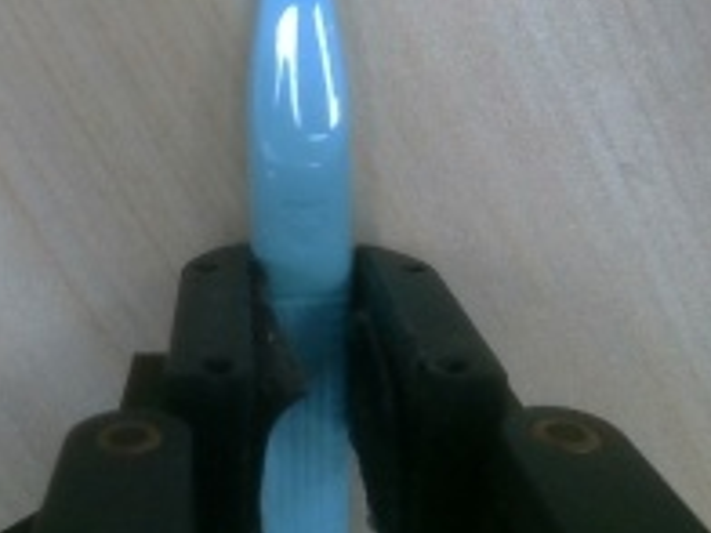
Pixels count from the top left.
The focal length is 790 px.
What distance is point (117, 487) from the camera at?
0.060 m
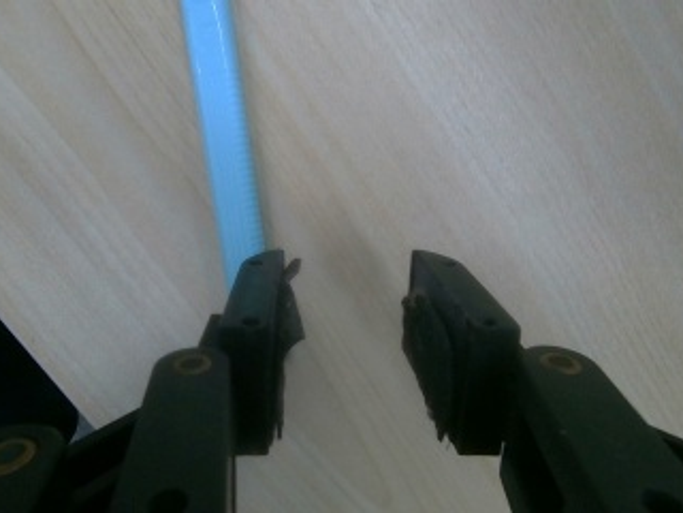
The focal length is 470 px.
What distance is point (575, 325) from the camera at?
0.148 m
